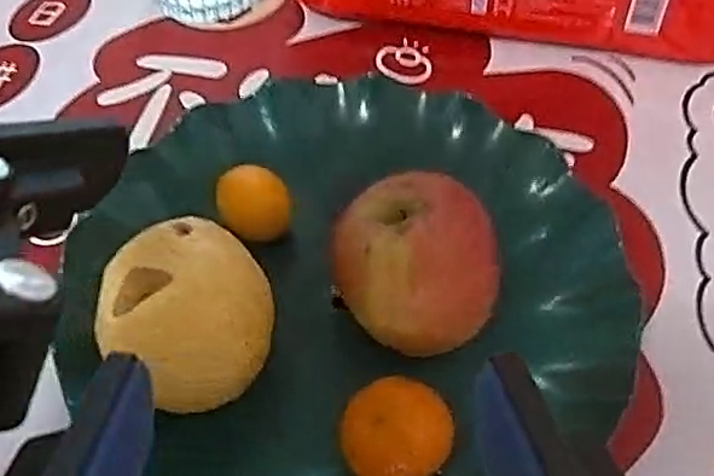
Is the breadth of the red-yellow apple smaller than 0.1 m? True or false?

True.

